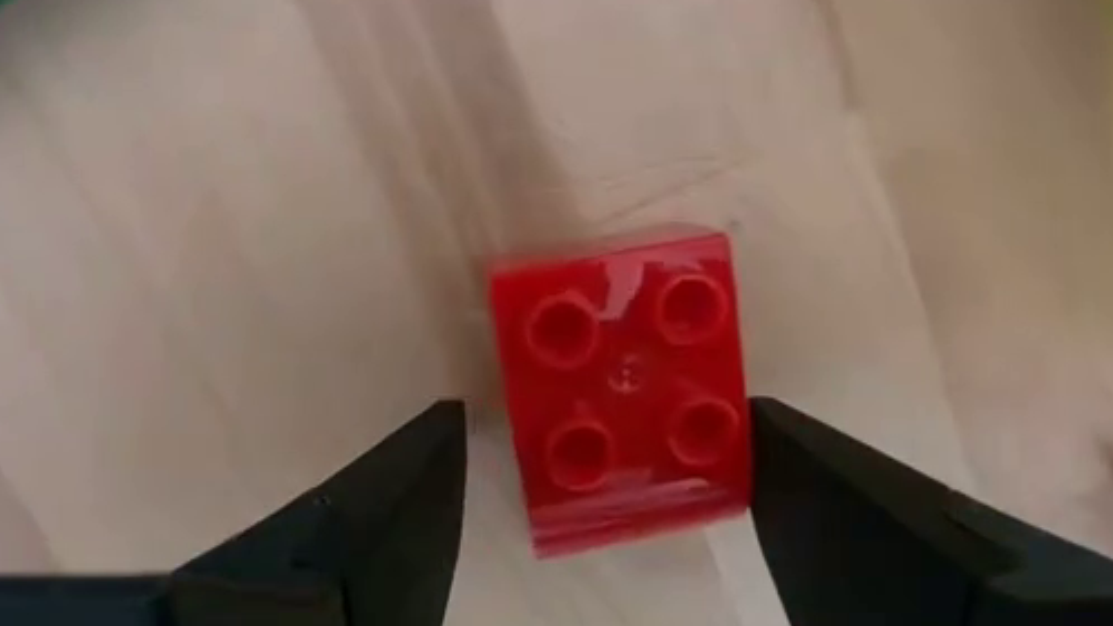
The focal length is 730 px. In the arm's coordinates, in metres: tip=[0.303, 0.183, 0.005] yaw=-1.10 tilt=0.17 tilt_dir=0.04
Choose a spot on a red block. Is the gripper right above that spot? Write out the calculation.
Red block: pixel (624, 390)
Going straight down, the gripper lands at: (600, 426)
Error right in the picture ≈ 0.001 m
Error up in the picture ≈ 0.010 m
Picture right, in the arm's axes = (cos(yaw), sin(yaw)) = (cos(-1.10), sin(-1.10)) = (0.454, -0.891)
Picture up, in the arm's axes = (-sin(yaw), cos(yaw)) = (0.891, 0.454)
Move = error right · picture right + error up · picture up = 0.001 · (0.454, -0.891) + 0.010 · (0.891, 0.454) = (0.009, 0.004) m
New position = tip + move = (0.303, 0.183) + (0.009, 0.004) = (0.312, 0.187) m
Length of the move = √(0.009² + 0.004²) = 0.010 m
Lined up (within 0.02 m)? 0.010 < 0.02, so yes
